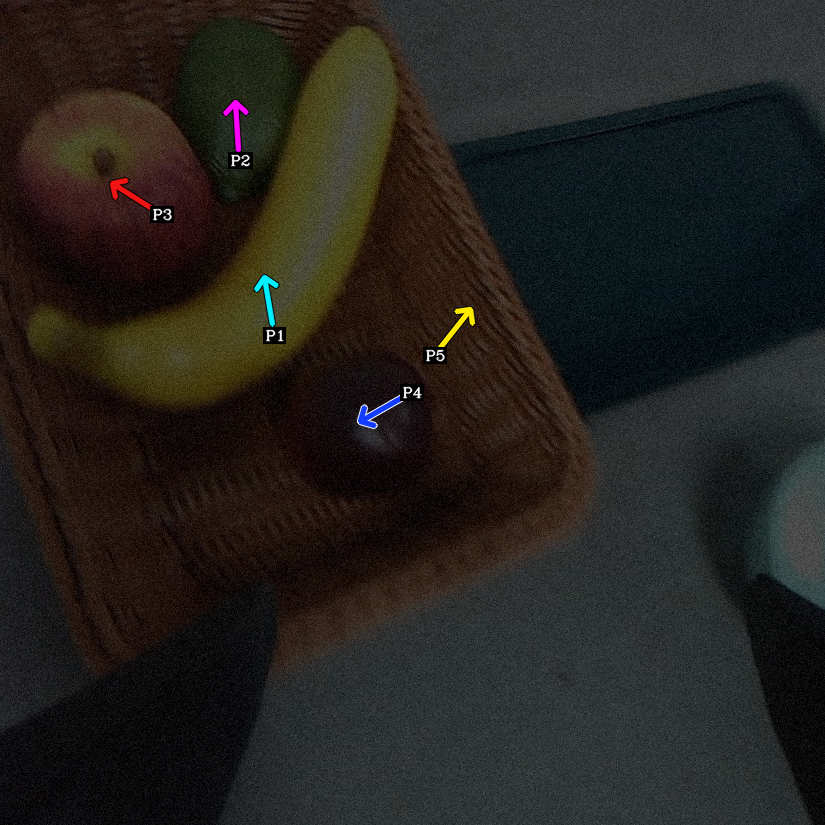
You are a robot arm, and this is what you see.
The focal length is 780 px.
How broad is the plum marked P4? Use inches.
2.3
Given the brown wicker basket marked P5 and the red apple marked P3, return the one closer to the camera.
red apple
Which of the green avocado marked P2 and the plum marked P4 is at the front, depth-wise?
plum
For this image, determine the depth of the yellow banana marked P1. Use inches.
12.5
